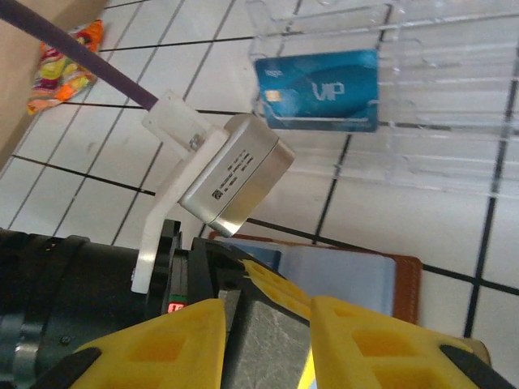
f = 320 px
the blue credit card at pixel <327, 91> separation from fingertips ... 7 inches.
